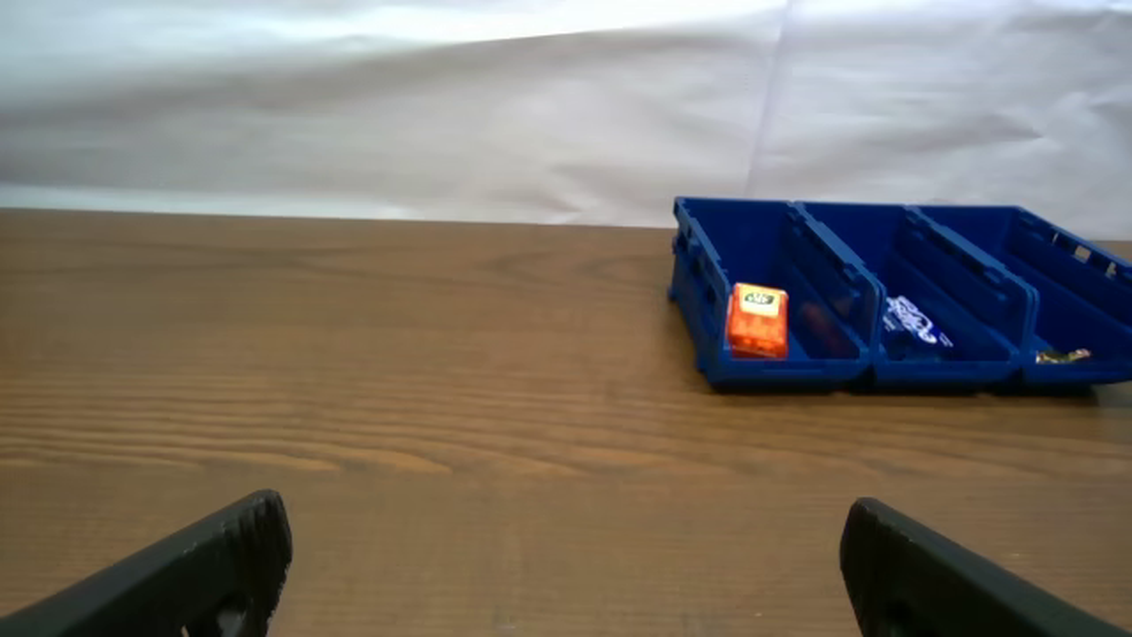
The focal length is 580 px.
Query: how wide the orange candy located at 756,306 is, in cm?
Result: About 4.0 cm across.
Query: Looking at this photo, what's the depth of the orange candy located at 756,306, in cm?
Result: Somewhere near 39.4 cm.
